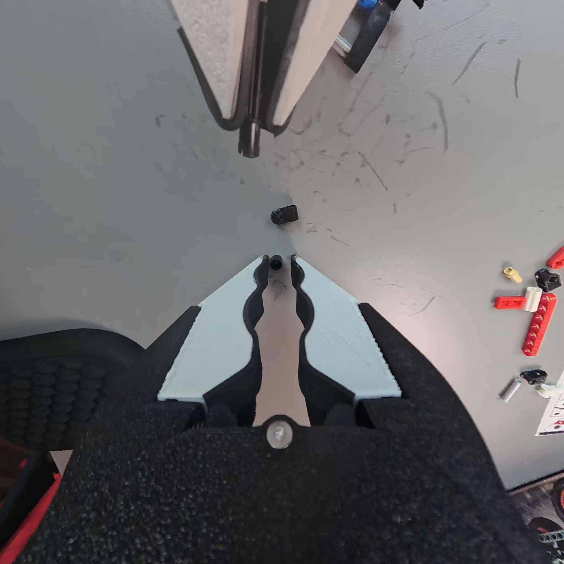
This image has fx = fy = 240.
The spot at (365, 194) appears at a camera distance of 13.5 cm.
Measured from the camera, the spot at (29, 231) sits behind the spot at (452, 44) by 4.4 cm.
Along the camera's viewing axis, the spot at (406, 490) is 4.4 cm out.
Measured from the camera, the spot at (239, 167) is 13.0 cm away.
